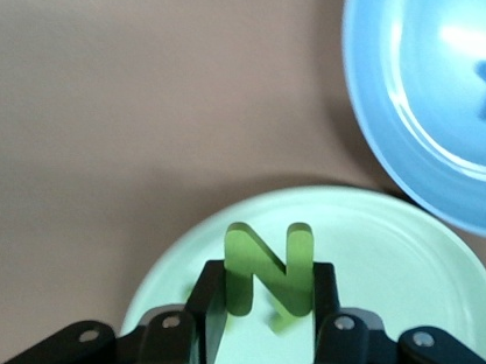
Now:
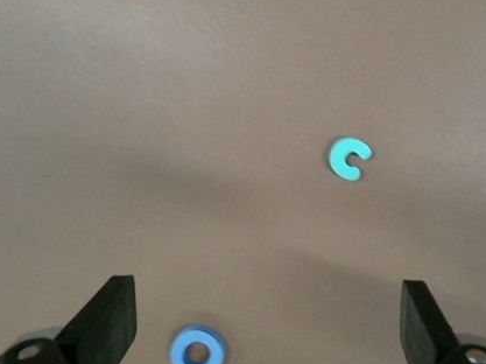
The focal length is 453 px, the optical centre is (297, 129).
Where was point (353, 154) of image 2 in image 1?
out of view
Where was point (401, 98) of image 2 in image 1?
out of view
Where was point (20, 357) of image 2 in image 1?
on the gripper
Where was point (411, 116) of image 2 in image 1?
out of view
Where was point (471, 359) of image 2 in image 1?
on the gripper
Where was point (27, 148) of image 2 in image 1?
out of view
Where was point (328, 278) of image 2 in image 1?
out of view
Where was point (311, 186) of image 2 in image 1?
out of view
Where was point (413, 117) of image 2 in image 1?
out of view
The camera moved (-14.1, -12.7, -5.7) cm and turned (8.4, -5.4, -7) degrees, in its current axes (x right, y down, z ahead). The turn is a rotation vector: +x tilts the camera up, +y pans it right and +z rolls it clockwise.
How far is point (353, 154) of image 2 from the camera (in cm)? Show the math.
Same point in image 1: out of view, so can't triangulate
Estimated depth: about 28.0 cm
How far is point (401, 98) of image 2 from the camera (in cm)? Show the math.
Same point in image 1: out of view, so can't triangulate
Estimated depth: about 27.9 cm
